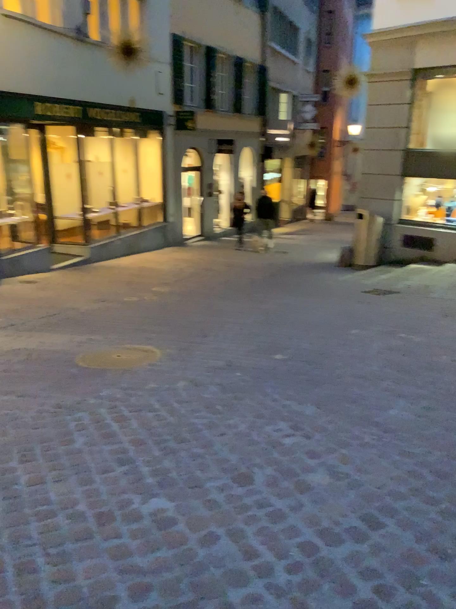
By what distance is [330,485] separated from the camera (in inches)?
89.1

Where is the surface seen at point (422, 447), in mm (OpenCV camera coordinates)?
(1015, 774, 2611)

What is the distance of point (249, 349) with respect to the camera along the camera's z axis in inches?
165

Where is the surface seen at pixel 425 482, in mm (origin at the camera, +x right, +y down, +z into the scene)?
(903, 842, 2293)

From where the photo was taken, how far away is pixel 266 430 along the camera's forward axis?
279cm

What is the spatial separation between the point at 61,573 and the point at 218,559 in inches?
21.3

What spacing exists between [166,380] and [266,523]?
1.66 metres

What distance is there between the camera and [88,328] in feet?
16.4

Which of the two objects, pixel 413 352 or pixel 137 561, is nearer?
pixel 137 561

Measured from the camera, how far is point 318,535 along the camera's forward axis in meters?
1.93

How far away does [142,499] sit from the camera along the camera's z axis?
84.5 inches

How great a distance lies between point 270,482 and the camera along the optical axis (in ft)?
7.47

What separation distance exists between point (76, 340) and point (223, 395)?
6.28ft

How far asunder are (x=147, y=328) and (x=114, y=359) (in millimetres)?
952

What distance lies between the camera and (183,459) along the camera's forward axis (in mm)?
2477

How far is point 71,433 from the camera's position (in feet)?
8.94

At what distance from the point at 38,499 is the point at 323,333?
3.15 m

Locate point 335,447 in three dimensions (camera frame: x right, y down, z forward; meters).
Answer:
(0.56, 0.77, 2.61)

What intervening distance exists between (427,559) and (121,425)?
1671mm
